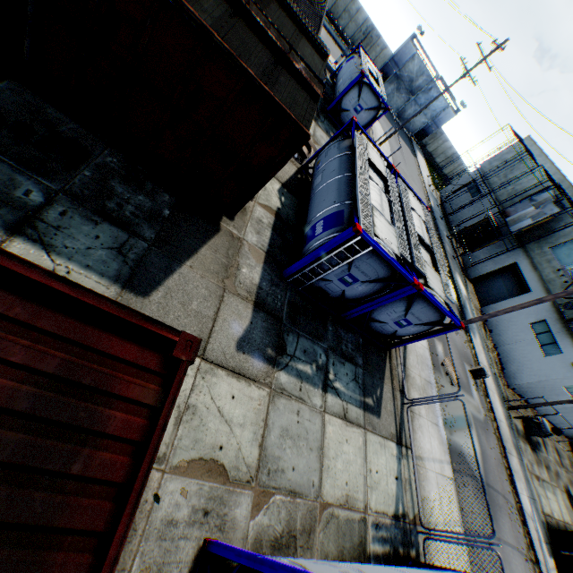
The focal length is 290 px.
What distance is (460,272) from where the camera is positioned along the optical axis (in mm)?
27234

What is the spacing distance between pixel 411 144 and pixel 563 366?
31.9 metres

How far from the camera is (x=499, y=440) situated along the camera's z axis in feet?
55.3

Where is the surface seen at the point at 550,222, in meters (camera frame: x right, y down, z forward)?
(23.31, -5.66, 25.33)

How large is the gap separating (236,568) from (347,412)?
527cm

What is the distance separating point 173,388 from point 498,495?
18.4 metres

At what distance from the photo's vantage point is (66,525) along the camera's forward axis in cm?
201

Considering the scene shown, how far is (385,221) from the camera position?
29.6 ft

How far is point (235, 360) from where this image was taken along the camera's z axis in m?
6.85

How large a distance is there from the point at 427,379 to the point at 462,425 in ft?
11.9

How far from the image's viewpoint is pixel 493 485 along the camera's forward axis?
46.1 feet

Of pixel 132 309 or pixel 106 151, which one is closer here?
pixel 132 309

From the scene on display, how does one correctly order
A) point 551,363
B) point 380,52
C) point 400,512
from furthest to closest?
point 380,52
point 551,363
point 400,512

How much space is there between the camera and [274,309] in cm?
841

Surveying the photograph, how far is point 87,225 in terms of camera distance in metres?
5.79

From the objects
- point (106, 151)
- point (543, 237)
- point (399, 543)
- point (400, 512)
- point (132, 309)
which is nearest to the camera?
point (132, 309)

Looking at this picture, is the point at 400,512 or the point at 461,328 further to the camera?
the point at 461,328

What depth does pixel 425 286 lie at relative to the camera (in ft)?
31.1

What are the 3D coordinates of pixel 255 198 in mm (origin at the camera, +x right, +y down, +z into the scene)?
(-1076, -3073, 9984)

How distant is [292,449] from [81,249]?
6.36 meters

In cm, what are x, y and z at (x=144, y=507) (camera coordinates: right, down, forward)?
(-229, 356, 462)

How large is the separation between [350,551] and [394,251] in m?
7.75

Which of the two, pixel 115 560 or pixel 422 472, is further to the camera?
pixel 422 472
